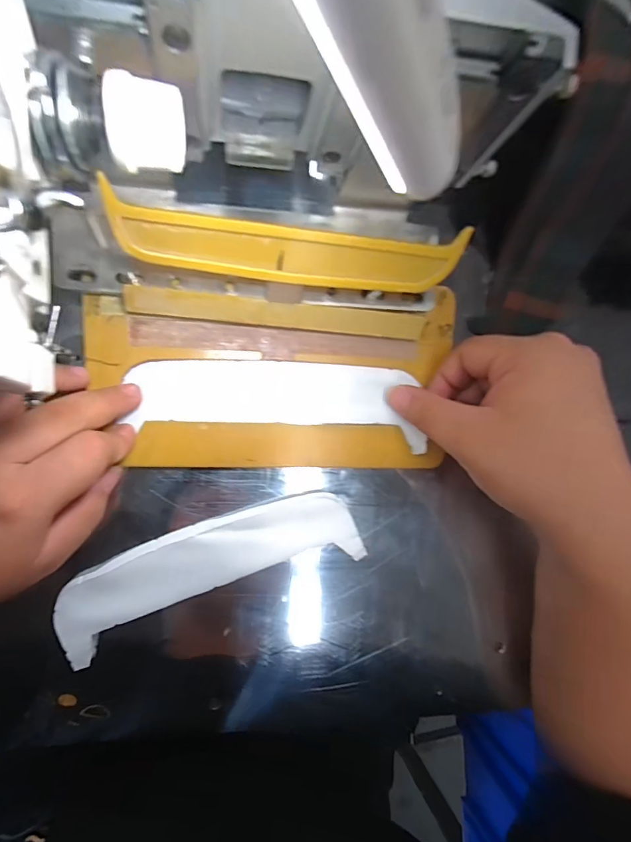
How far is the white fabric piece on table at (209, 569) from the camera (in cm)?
26.1
